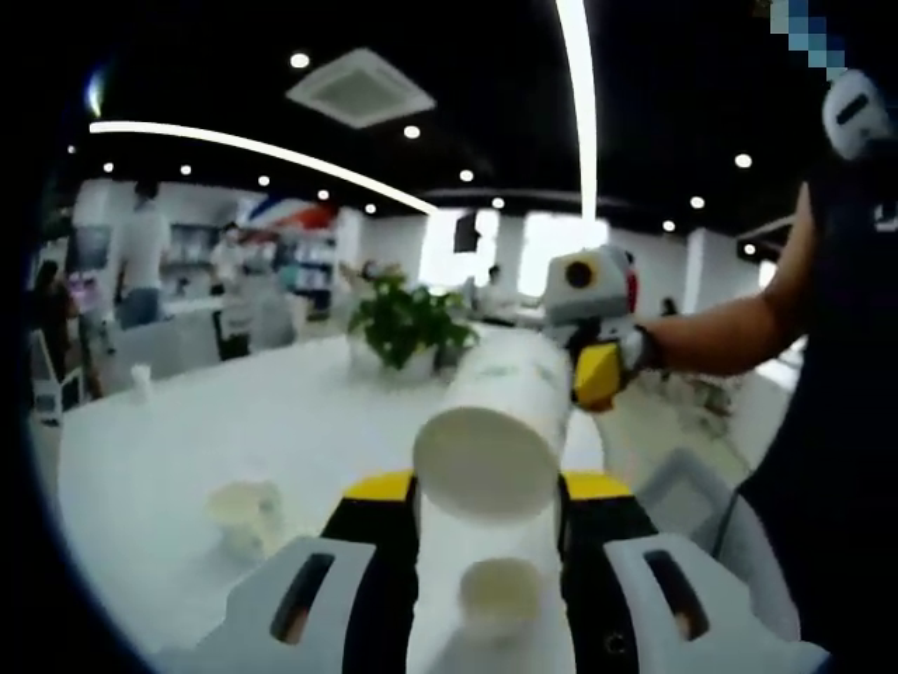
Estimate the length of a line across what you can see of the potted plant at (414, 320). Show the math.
True size ≈ 26.0 cm
Edges: (398, 373), (426, 287)
Size in pixels = √((426 − 398)² + (373 − 287)²) = 90 px
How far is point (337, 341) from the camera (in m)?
1.22
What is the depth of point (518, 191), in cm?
429.6
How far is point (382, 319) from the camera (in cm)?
79.8
